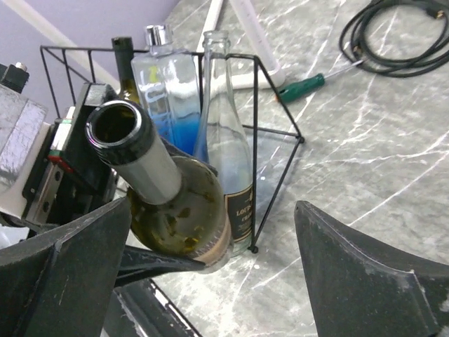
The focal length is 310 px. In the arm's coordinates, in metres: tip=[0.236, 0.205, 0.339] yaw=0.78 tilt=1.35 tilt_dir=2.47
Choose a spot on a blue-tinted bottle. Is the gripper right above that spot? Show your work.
Blue-tinted bottle: at (166, 84)
Where the gripper would land: (329, 274)
Gap right in the picture ≈ -0.133 m
Gap up in the picture ≈ 0.214 m
Picture right, in the arm's axes = (cos(yaw), sin(yaw)) = (cos(0.78), sin(0.78)) = (0.711, 0.703)
Picture up, in the arm's axes = (-sin(yaw), cos(yaw)) = (-0.703, 0.711)
Move = gap right × picture right + gap up × picture up = -0.133 × (0.711, 0.703) + 0.214 × (-0.703, 0.711) = (-0.245, 0.059) m
New position = tip + move = (0.236, 0.205) + (-0.245, 0.059) = (-0.009, 0.264) m
Length of the move = √((-0.245)² + 0.059²) = 0.252 m
Lined up (within 0.02 m)? 0.252 ≥ 0.02, so no
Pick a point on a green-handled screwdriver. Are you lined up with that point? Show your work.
Green-handled screwdriver: at (299, 87)
Where the gripper would land: (329, 274)
Gap right in the picture ≈ -0.003 m
Gap up in the picture ≈ 0.303 m
Picture right, in the arm's axes = (cos(yaw), sin(yaw)) = (cos(0.78), sin(0.78)) = (0.711, 0.703)
Picture up, in the arm's axes = (-sin(yaw), cos(yaw)) = (-0.703, 0.711)
Move = gap right × picture right + gap up × picture up = -0.003 × (0.711, 0.703) + 0.303 × (-0.703, 0.711) = (-0.215, 0.213) m
New position = tip + move = (0.236, 0.205) + (-0.215, 0.213) = (0.021, 0.418) m
Length of the move = √((-0.215)² + 0.213²) = 0.303 m
Lined up (within 0.02 m)? 0.303 ≥ 0.02, so no
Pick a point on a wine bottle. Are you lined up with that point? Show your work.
Wine bottle: at (182, 206)
Where the gripper would land: (329, 274)
Gap right in the picture ≈ -0.039 m
Gap up in the picture ≈ 0.015 m
Picture right, in the arm's axes = (cos(yaw), sin(yaw)) = (cos(0.78), sin(0.78)) = (0.711, 0.703)
Picture up, in the arm's axes = (-sin(yaw), cos(yaw)) = (-0.703, 0.711)
Move = gap right × picture right + gap up × picture up = -0.039 × (0.711, 0.703) + 0.015 × (-0.703, 0.711) = (-0.038, -0.017) m
New position = tip + move = (0.236, 0.205) + (-0.038, -0.017) = (0.198, 0.188) m
Length of the move = √((-0.038)² + (-0.017)²) = 0.042 m
Lined up (within 0.02 m)? 0.042 ≥ 0.02, so no
